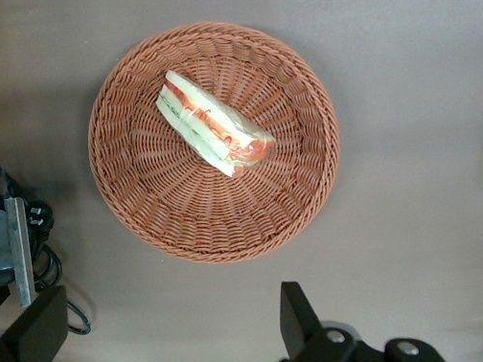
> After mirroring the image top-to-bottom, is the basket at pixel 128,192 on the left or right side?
left
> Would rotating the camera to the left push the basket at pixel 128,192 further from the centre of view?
no
